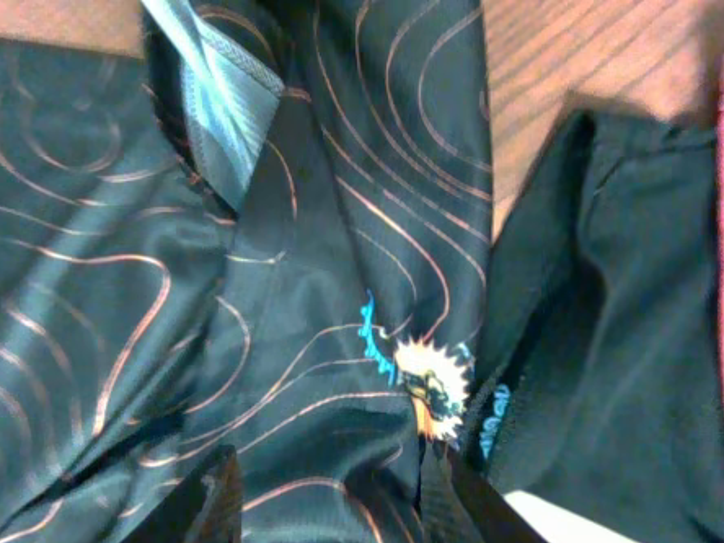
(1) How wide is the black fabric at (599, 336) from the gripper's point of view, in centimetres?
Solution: roughly 8.9 centimetres
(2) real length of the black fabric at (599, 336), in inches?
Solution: I make the black fabric at (599, 336) about 6.4 inches.
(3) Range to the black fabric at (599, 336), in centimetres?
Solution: Estimated at 18.1 centimetres.
